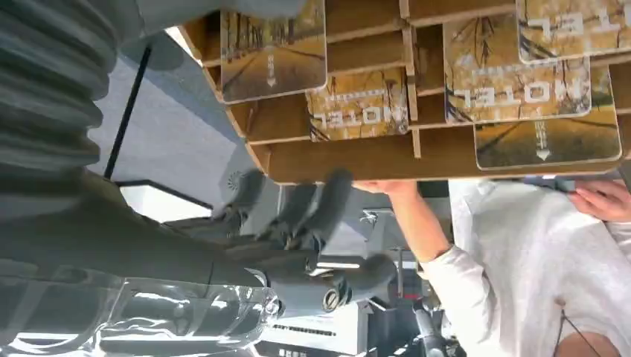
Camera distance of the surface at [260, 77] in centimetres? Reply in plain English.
Depth: 15.6 cm.
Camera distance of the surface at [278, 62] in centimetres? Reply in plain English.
Depth: 15.2 cm.
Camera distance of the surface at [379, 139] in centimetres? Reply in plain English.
Depth: 20.3 cm.
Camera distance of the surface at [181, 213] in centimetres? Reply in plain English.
Depth: 215.5 cm.
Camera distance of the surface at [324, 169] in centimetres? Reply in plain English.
Depth: 21.2 cm.
